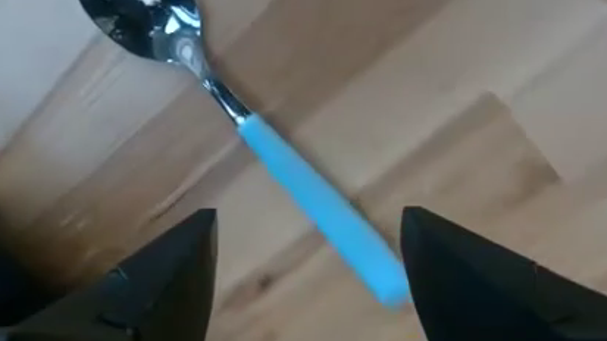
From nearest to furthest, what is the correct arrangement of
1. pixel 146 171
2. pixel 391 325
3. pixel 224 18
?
pixel 224 18
pixel 146 171
pixel 391 325

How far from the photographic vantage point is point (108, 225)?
16.8 cm

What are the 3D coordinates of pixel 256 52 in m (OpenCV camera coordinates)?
(-0.014, -0.036, 0.142)

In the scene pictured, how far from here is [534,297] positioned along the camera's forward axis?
6.8cm

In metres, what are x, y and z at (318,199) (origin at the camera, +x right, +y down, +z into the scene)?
(0.004, 0.009, 0.158)

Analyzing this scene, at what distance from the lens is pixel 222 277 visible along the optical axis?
0.584 ft

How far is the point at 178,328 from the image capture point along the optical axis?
7.4 cm

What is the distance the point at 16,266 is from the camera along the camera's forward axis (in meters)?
0.16

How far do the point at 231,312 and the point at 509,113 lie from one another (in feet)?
0.40

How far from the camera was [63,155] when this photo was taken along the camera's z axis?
15.6cm

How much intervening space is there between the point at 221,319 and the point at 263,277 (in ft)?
0.09

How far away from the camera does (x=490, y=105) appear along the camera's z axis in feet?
0.49

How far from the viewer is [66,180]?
160mm

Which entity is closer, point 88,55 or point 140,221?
point 88,55

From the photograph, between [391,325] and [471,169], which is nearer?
[471,169]

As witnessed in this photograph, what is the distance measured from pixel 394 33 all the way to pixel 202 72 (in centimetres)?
5.9

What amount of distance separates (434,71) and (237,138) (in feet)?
0.21

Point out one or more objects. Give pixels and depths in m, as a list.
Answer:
- blue-handled spoon (240, 122): 0.148 m
